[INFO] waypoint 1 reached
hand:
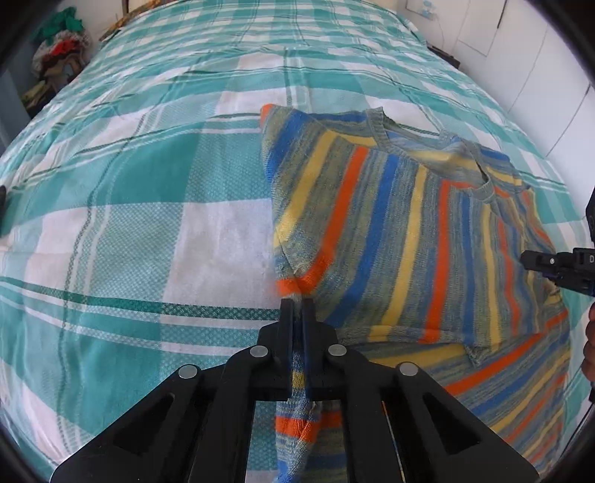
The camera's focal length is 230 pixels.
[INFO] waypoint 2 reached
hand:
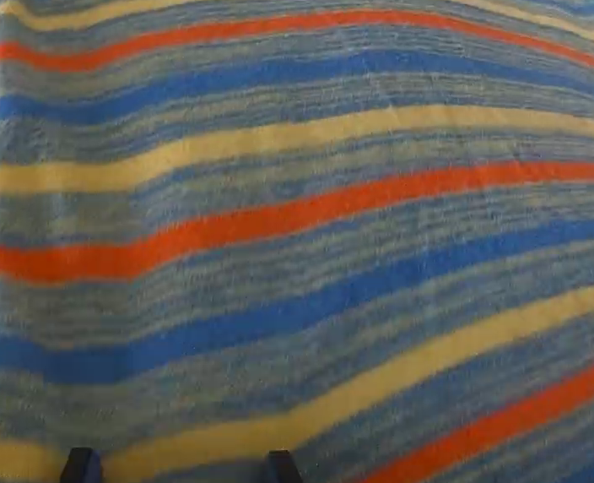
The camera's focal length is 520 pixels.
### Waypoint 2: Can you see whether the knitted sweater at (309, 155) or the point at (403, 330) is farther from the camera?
It's the knitted sweater at (309, 155).

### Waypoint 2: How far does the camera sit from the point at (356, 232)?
Roughly 14 centimeters from the viewpoint.

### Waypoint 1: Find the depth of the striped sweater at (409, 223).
13 centimeters, roughly.

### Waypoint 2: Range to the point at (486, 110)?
About 19 centimeters.

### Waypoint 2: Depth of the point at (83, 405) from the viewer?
It's about 10 centimeters away.

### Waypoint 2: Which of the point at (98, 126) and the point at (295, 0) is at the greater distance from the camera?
I think the point at (295, 0).

